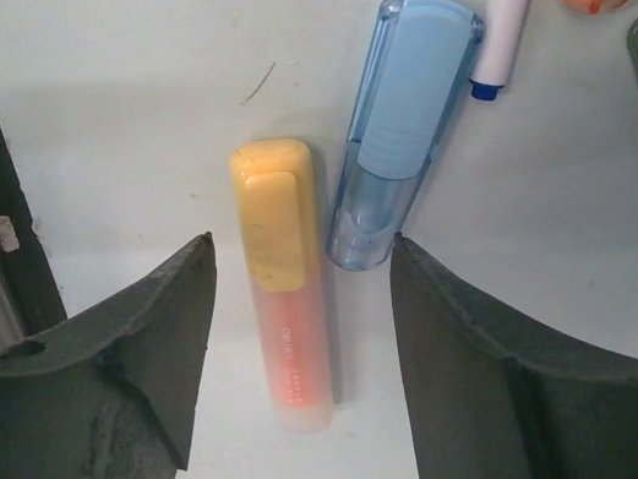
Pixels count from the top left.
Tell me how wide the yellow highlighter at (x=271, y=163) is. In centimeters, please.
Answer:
2.2 centimetres
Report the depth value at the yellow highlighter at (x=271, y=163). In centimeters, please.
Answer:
15.0 centimetres
